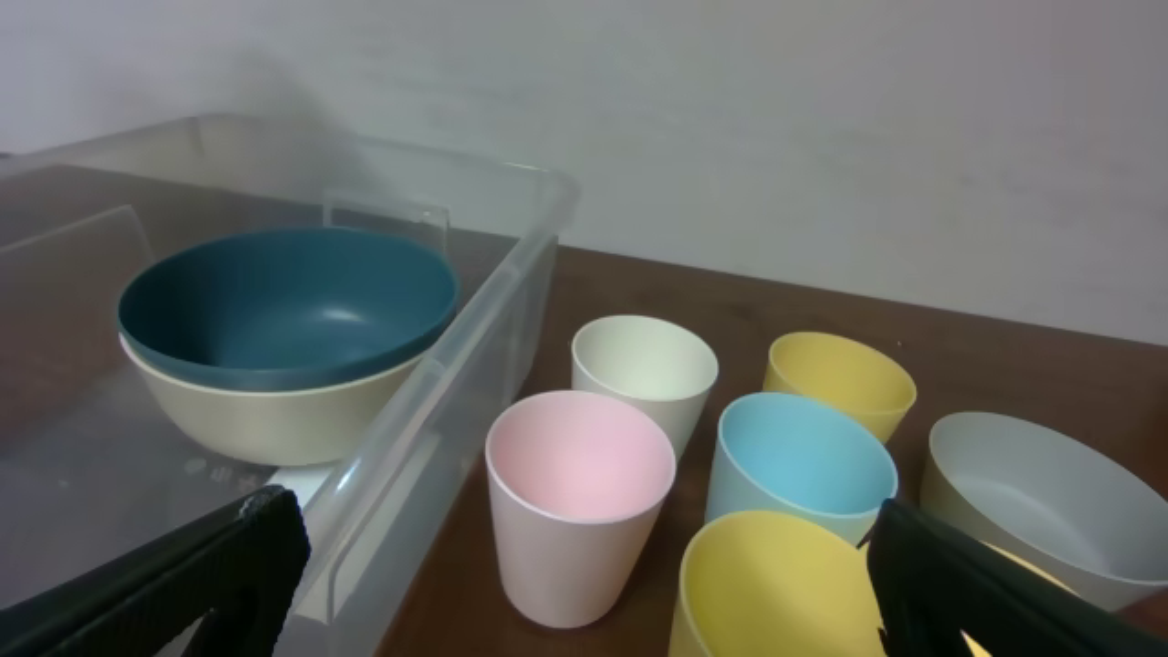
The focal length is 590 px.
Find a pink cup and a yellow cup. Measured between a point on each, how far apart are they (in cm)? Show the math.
Pink cup: pixel (581, 464), depth ≈ 28.4 cm
Yellow cup: pixel (825, 367), depth ≈ 35.2 cm
Gap in the image plane ≈ 15.2 cm
Depth gap = 35.2 - 28.4 = 6.8 cm
Total distance = √(gap in the image plane² + depth gap²) = √(15.2² + 6.8²) = 16.7 cm
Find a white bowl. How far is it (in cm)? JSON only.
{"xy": [298, 427], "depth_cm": 27.6}
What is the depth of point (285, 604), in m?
0.092
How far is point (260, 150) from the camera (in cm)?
41.2
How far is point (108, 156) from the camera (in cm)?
33.1
